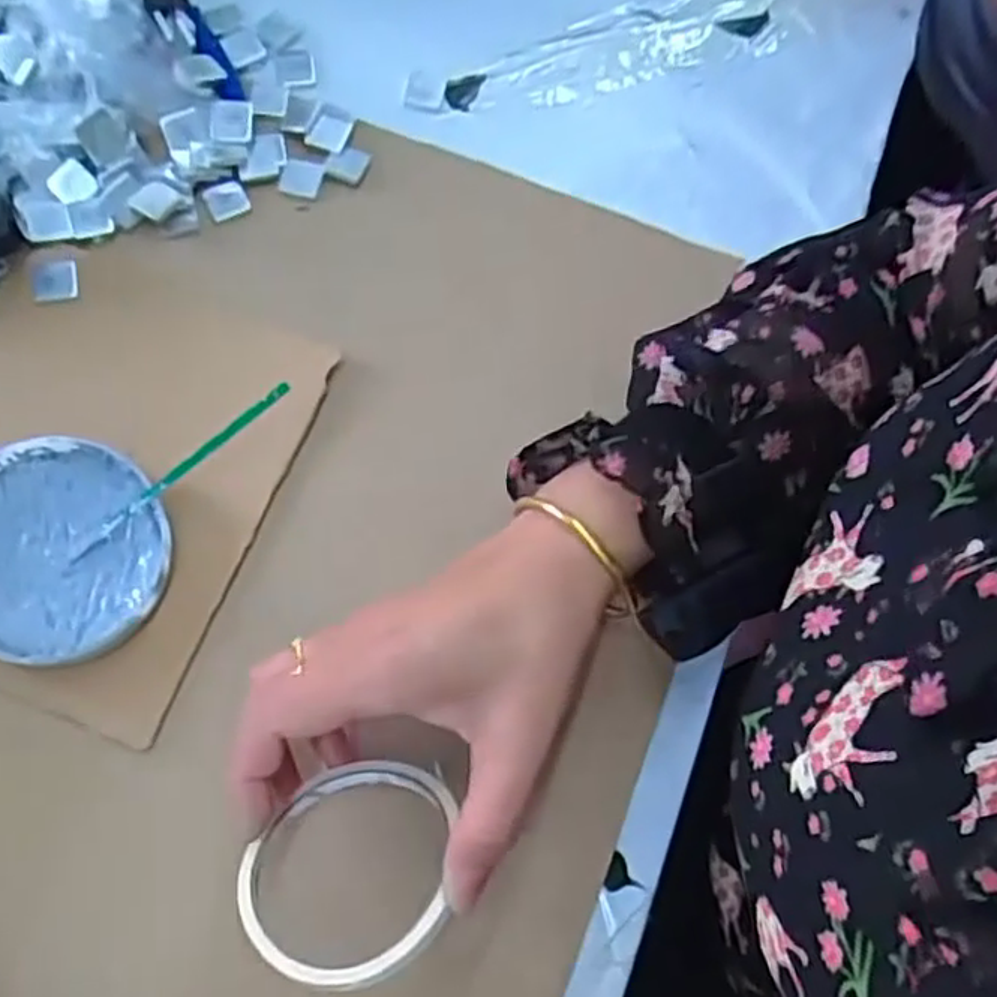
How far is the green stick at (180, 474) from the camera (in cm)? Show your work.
Opposite edges: (65, 564), (287, 383)
Physical span: about 12.6 cm
Span in pixels = sqrt((287 - 65)^2 + (564 - 383)^2) = 286 px
Focal length: about 910 px
Distance = focal length * physical span / span in pixels = 910 * 12.6 / 286 = 40.1 cm
